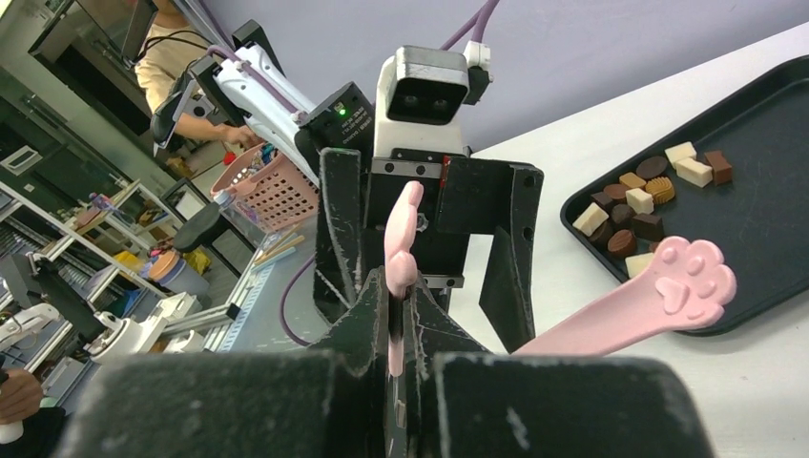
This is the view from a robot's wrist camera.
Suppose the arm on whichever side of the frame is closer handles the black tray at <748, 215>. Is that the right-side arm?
Yes
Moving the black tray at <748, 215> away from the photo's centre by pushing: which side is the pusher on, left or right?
Left
